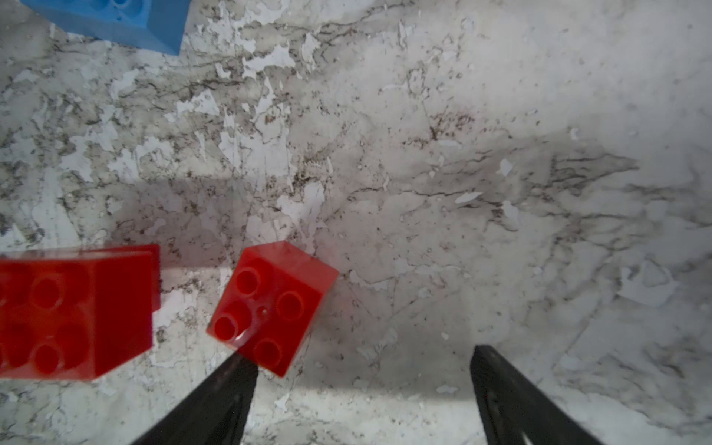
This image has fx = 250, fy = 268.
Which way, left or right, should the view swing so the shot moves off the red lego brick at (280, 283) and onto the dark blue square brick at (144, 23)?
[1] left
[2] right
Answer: 1
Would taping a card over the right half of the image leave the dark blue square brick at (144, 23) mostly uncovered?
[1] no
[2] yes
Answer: 2
